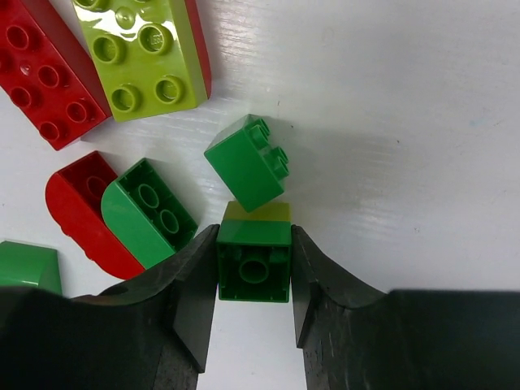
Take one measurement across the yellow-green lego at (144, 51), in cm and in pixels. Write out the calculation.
Actual span ≈ 3.4 cm
Edges: (95, 63), (193, 40)
Span in the image = √((193 − 95)² + (63 − 40)²) = 101 px
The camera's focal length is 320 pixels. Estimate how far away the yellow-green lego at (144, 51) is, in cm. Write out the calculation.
Distance = focal length × actual span / span in the image = 320 × 3.4 / 101 = 10.8 cm
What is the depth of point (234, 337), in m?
0.208
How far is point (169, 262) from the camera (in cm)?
9.9
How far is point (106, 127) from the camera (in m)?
0.154
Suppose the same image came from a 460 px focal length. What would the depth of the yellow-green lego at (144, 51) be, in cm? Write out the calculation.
Distance = focal length × actual span / span in the image = 460 × 3.4 / 101 = 15.5 cm
